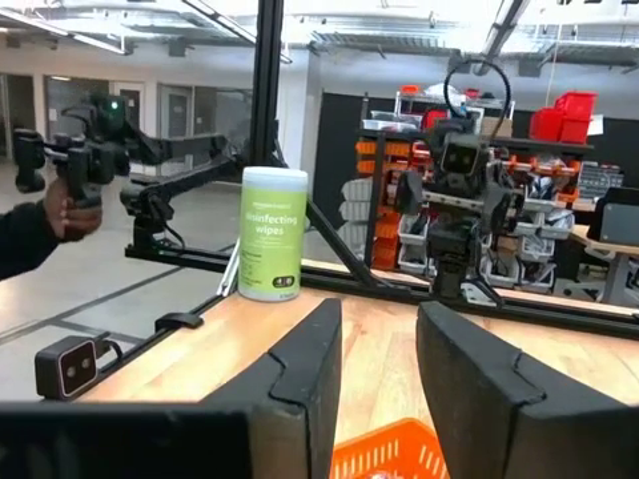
Estimate the distance from the camera to the spot at column 364, row 298. Measure in centimeters.
76.8

Estimate the distance from the camera to the spot at column 462, row 387. Measure in centimeters.
7.5

Estimate the distance from the camera to the spot at column 218, row 353. Measure in centimeters.
53.7

Estimate the distance from the camera to the spot at column 19, row 47. Measure in centimeters.
523.9

Estimate the distance from the camera to the spot at column 353, row 410. Measure in centimeters.
43.9

Estimate the distance from the camera to the spot at column 13, row 68. Measure in centimeters.
527.7

Camera distance of the spot at column 606, row 81 (centimeters)?
423.2

Distance, the spot at column 19, row 47 to the spot at column 13, row 68 (centimeters)?
25.9

